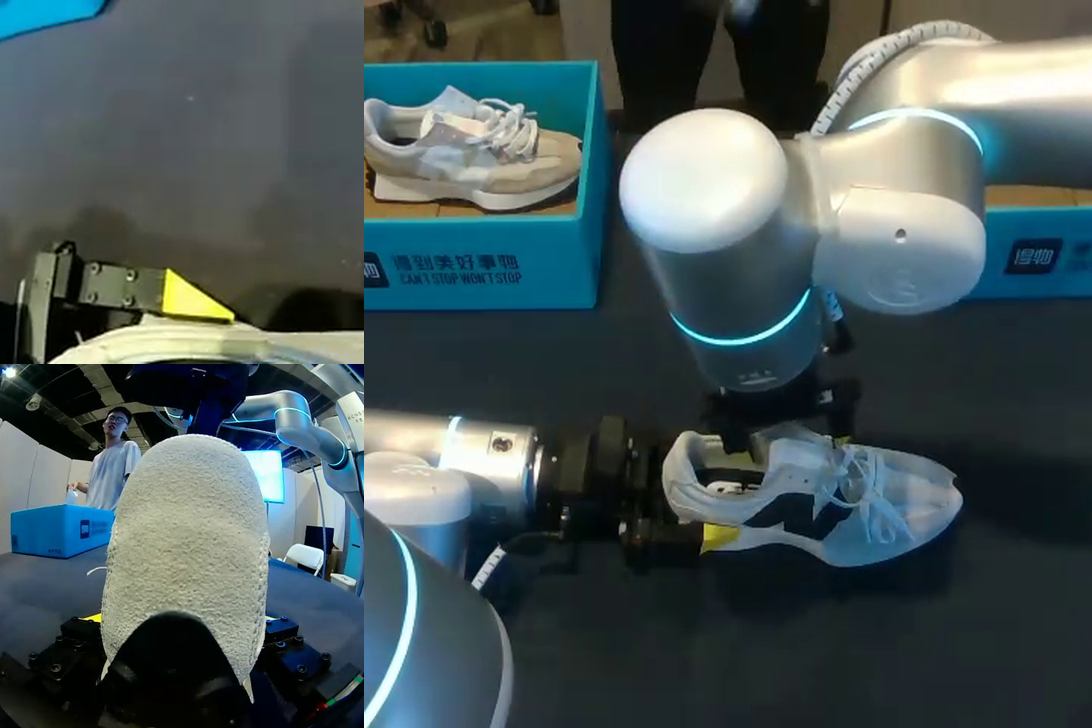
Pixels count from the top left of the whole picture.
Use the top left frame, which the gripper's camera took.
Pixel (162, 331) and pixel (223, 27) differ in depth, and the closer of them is pixel (162, 331).
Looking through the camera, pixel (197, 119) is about 10.4 in away.
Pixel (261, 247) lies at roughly 8.7 in from the camera.
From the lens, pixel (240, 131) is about 10.0 in away.
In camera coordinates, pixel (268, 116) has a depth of 9.9 in.
